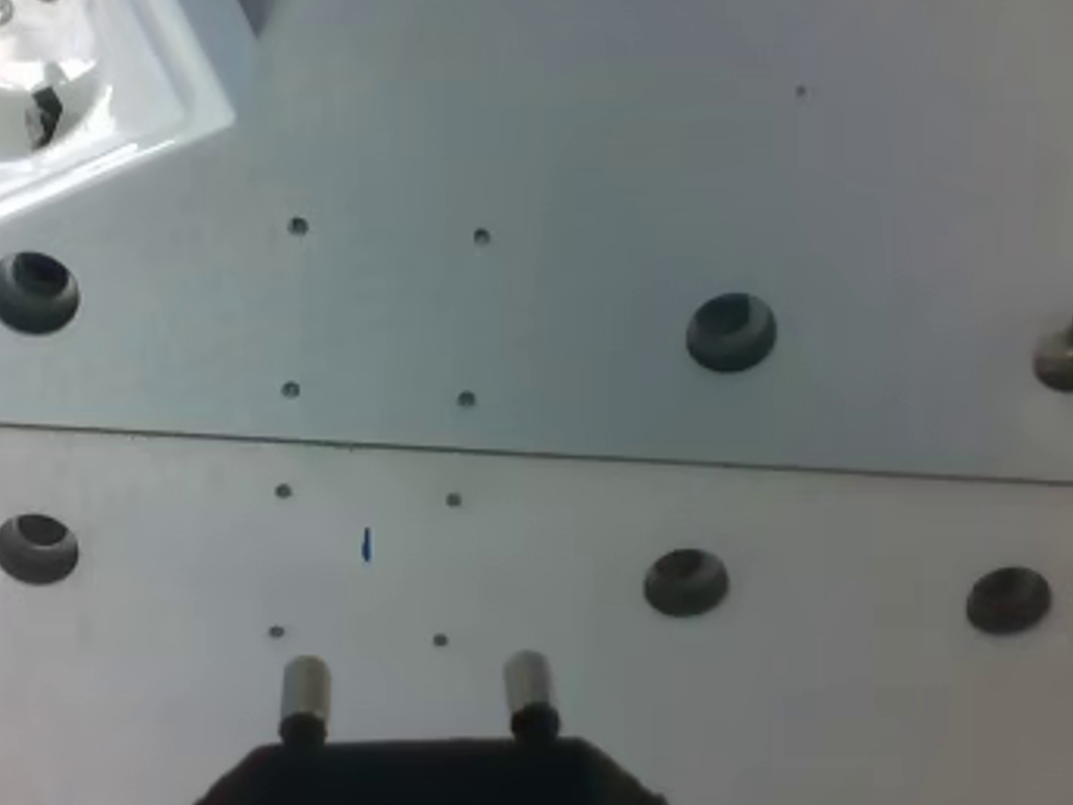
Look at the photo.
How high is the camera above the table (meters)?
0.331
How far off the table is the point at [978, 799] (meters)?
0.000
